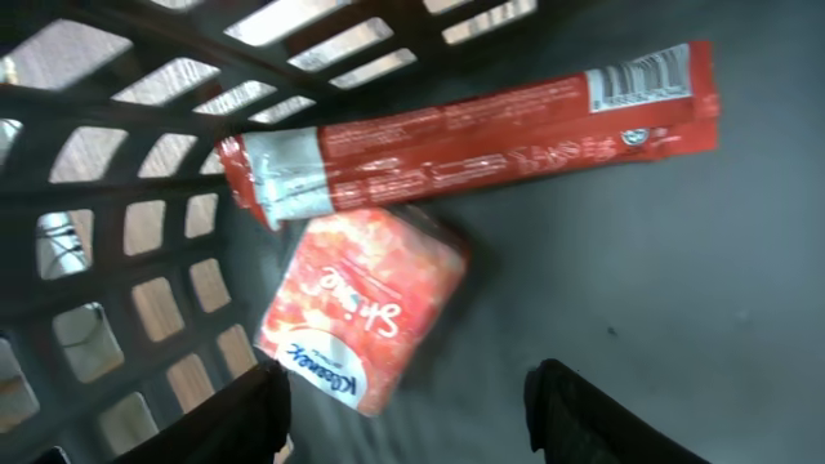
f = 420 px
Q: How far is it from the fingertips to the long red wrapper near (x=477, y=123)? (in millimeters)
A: 77
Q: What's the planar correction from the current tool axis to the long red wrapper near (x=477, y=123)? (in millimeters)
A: 20 to the right / 46 up
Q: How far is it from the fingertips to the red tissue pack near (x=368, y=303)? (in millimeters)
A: 51
